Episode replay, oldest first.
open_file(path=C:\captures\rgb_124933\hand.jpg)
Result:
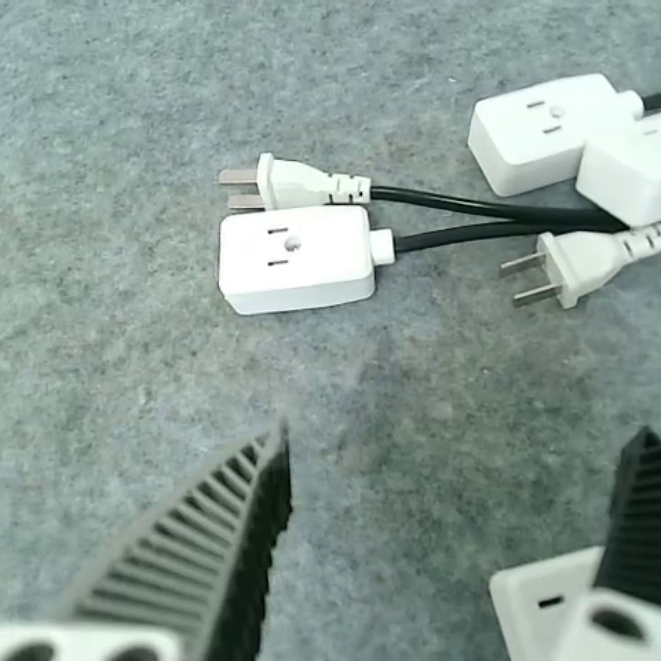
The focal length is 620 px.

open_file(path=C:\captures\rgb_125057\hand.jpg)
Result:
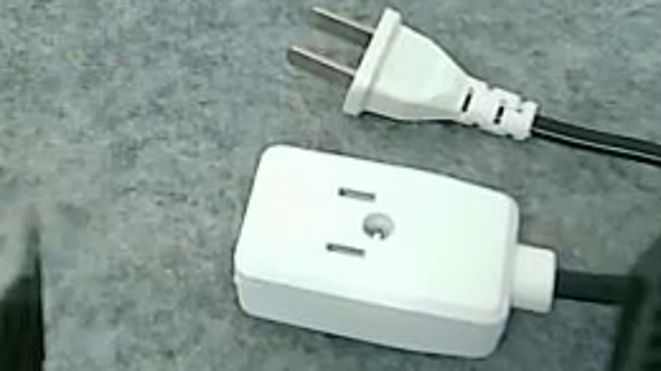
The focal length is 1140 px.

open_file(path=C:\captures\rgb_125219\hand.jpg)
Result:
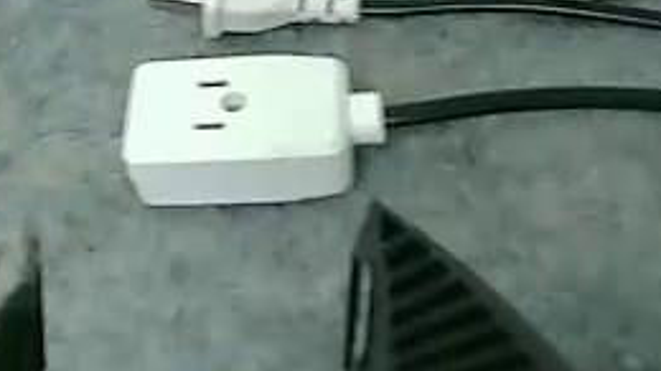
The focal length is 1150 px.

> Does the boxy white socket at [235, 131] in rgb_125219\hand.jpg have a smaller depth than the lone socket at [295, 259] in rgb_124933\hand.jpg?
no
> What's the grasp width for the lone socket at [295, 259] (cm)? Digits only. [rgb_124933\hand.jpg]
3.2
